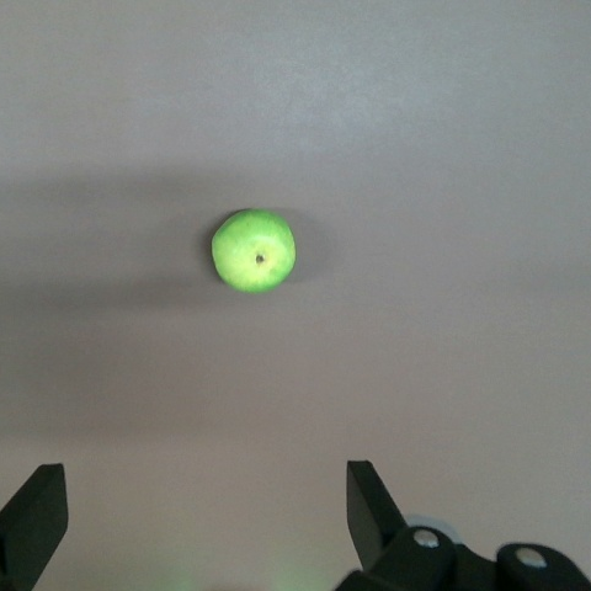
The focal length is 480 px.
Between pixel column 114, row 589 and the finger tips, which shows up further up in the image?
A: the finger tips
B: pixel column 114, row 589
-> A
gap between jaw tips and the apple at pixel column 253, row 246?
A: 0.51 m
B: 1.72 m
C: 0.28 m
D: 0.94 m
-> C
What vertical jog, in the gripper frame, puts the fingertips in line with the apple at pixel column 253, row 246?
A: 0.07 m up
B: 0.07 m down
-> A
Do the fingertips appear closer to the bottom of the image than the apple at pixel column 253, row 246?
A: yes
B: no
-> A
